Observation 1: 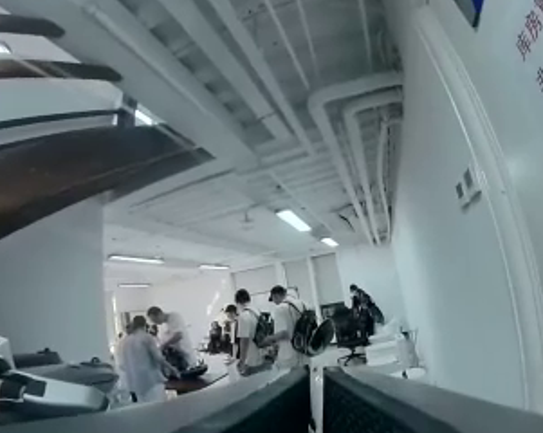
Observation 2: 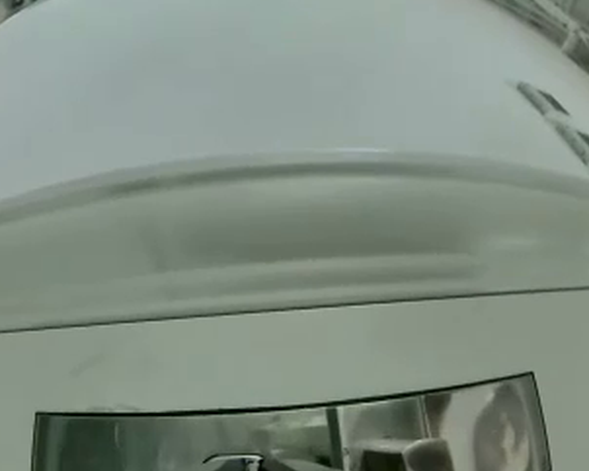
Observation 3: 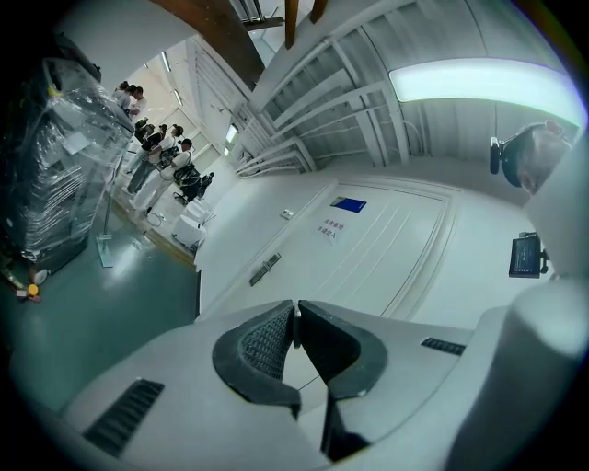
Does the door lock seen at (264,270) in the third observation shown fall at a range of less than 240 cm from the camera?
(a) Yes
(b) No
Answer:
(a) Yes
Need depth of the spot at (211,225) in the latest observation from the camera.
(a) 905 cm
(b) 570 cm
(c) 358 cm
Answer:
(c) 358 cm
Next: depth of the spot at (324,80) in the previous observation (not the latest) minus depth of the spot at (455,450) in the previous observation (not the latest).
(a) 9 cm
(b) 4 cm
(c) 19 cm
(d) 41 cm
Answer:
(c) 19 cm
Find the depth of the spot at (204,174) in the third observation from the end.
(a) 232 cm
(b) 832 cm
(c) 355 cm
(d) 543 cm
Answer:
(a) 232 cm
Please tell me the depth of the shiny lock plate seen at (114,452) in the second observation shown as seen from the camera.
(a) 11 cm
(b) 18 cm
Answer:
(a) 11 cm
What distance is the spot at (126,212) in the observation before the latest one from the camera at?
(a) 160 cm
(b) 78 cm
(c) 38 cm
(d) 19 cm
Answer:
(d) 19 cm
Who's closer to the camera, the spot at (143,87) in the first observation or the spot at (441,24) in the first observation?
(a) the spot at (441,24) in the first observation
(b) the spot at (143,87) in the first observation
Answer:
(a) the spot at (441,24) in the first observation
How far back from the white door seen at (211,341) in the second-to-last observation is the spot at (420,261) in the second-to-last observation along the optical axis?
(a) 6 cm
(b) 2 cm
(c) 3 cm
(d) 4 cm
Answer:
(d) 4 cm
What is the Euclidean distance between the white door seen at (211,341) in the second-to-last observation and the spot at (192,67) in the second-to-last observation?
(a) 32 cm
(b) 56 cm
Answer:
(a) 32 cm
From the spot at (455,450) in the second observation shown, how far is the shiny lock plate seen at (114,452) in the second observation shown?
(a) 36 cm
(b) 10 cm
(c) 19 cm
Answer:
(c) 19 cm
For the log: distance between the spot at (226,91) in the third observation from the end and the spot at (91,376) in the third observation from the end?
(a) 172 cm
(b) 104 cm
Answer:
(a) 172 cm
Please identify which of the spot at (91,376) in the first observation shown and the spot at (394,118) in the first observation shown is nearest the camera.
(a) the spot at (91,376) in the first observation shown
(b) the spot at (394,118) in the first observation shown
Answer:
(a) the spot at (91,376) in the first observation shown
